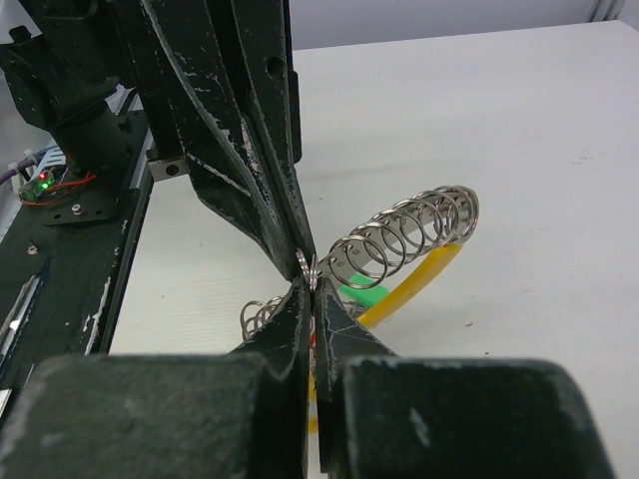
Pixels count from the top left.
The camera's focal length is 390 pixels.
Given the spot at pixel (352, 40) and the spot at pixel (109, 273), return the one closer to the camera. Answer: the spot at pixel (109, 273)
Work out how far the spot at pixel (316, 294) is from the camera's viewpoint. Measure in cm. Roughly is fine. Answer: 13 centimetres
The spot at pixel (352, 40) to the spot at pixel (394, 422), how far, in cm? Roughly is fine. Answer: 72 centimetres
depth check: the spot at pixel (395, 70) vs the spot at pixel (51, 122), which is farther Answer: the spot at pixel (395, 70)
Distance of the spot at pixel (358, 170) from the lens, in cm? Roughly is fine. Answer: 41 centimetres
